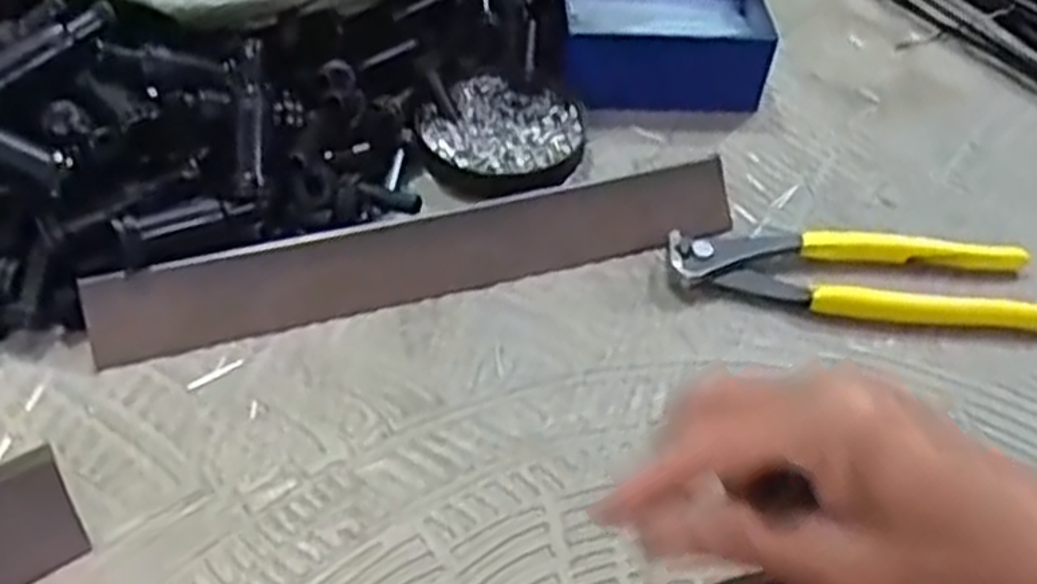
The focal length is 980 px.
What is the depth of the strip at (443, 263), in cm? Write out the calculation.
Opposite edges: (85, 324), (727, 197)
True size ≈ 28.0 cm
Apparent size = √((727 − 85)² + (324 − 197)²) = 654 px
Depth = focal length × true size / apparent size = 980 × 28.0 / 654 = 42.0 cm
